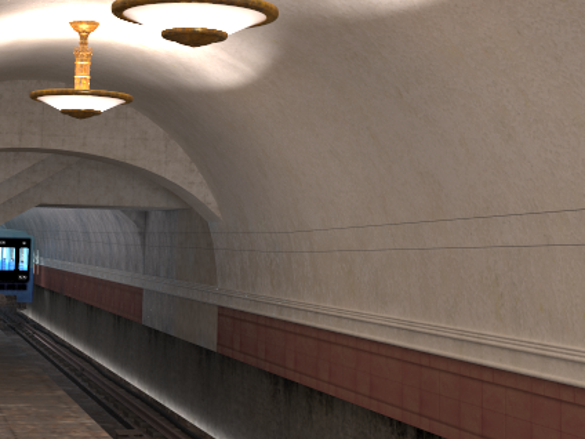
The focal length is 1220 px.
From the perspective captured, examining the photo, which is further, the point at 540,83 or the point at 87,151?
the point at 87,151

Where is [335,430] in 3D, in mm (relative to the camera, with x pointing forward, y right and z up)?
(13447, 459, -2243)

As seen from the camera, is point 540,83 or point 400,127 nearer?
point 540,83

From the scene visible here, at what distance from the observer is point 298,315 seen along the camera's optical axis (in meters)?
14.4

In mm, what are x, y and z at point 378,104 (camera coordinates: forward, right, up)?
(10234, 721, 965)

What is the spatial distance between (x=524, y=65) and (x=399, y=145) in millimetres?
2676

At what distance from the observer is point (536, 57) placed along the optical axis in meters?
7.67

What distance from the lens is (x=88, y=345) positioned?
3043cm

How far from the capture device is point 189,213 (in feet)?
65.4

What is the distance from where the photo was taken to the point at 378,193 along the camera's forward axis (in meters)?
11.4

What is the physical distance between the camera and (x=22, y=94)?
53.5 ft

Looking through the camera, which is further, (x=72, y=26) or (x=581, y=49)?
(x=72, y=26)

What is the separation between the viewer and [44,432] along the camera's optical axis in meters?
12.1

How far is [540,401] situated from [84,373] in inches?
707

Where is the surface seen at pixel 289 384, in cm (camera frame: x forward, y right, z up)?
(1504, -5, -198)

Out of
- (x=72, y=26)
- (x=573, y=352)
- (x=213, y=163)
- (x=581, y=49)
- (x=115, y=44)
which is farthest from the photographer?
(x=213, y=163)

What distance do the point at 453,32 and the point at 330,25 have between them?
1541 mm

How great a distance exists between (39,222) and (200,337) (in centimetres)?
2135

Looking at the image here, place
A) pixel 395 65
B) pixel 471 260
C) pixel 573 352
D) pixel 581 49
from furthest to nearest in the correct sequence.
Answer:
1. pixel 471 260
2. pixel 395 65
3. pixel 573 352
4. pixel 581 49

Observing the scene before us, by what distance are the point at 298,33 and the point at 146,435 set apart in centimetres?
1007

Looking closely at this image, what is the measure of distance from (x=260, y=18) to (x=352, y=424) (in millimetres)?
6678

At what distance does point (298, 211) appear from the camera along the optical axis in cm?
1383

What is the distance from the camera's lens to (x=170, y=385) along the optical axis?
842 inches
